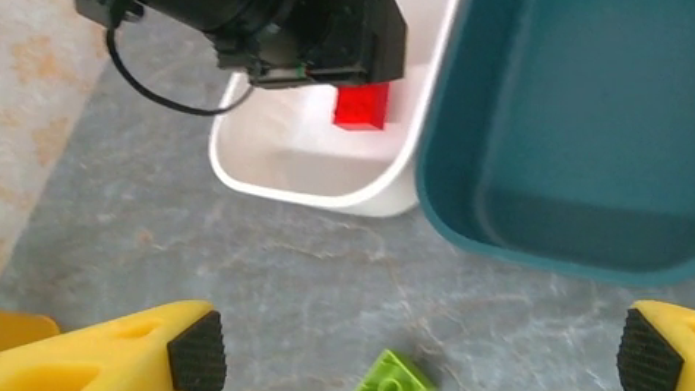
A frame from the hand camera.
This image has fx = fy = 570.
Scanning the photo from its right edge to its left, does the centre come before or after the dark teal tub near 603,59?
After
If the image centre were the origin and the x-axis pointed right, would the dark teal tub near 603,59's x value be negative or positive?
Positive
